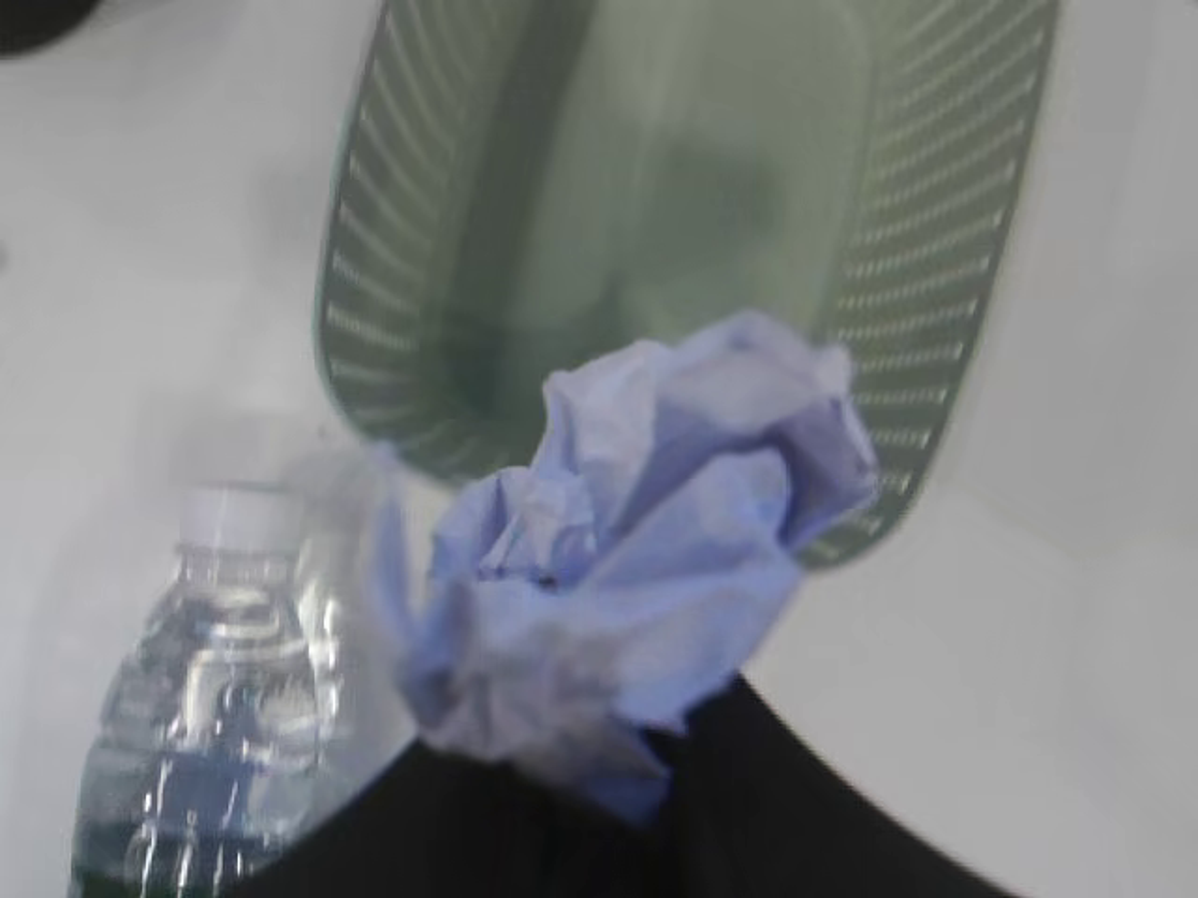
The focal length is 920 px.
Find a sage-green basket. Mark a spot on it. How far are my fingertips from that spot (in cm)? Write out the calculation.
Where the fingertips would meet: at (594, 606), depth ≈ 12.1 cm
Sage-green basket: at (936, 318), depth ≈ 23.7 cm
Forward = object depth − fingertip depth = 23.7 − 12.1 = 11.6 cm
Right of the fingertips ≈ 8.7 cm
Down from the fingertips ≈ -5.0 cm
Total distance = √(forward² + right² + down²) = √(11.6² + 8.7² + (-5.0)²) = 15.3 cm
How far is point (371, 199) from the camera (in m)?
0.22
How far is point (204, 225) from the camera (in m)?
0.29
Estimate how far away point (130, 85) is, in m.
0.29
